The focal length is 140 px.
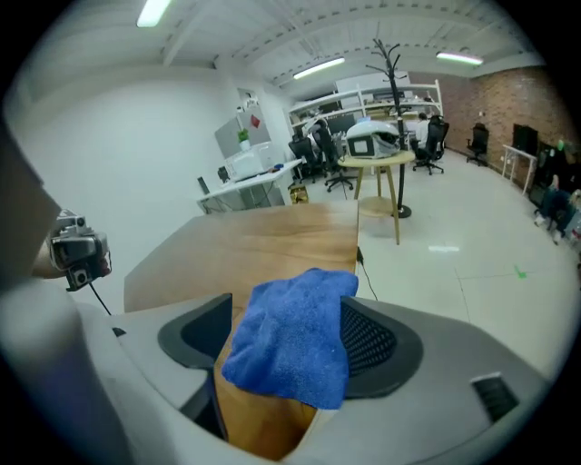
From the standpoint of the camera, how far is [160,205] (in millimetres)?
1147

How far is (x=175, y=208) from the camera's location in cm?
129.6

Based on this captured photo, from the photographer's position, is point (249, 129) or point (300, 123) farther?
point (300, 123)

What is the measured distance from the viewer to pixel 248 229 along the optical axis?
446 millimetres

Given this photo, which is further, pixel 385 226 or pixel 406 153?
pixel 385 226

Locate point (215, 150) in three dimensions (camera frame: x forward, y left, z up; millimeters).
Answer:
(1655, 1021, 1151)

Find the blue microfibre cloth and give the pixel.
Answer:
(290,345)

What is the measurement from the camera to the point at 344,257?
0.237m

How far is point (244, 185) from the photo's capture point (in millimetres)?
1061

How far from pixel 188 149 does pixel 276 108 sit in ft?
8.878

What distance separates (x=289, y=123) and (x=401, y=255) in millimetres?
3993

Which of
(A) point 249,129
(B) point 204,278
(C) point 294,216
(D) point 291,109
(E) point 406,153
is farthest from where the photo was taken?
(D) point 291,109

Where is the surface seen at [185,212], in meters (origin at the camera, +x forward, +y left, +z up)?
(1.400, 1.202, 0.220)

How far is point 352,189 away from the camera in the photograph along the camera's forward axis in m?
2.133

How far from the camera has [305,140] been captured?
2439mm

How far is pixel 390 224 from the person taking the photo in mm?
1206

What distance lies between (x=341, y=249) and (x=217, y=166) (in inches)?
80.83

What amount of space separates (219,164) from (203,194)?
510 mm
